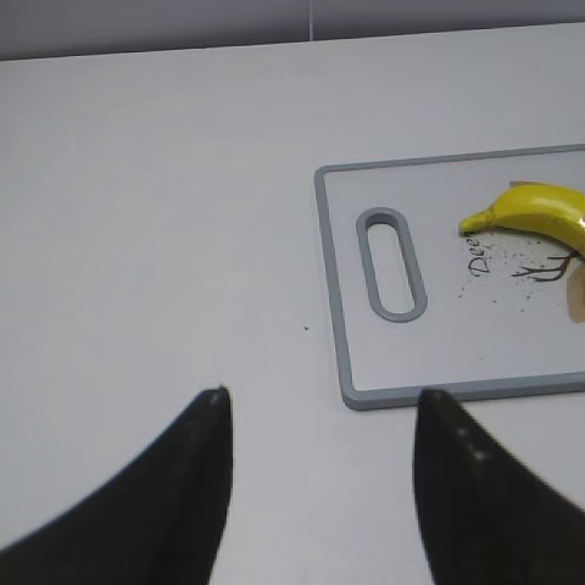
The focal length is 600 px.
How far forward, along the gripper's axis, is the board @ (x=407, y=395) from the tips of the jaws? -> 22.0cm
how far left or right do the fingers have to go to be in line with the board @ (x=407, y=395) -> right 5.5cm
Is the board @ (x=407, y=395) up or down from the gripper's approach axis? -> down
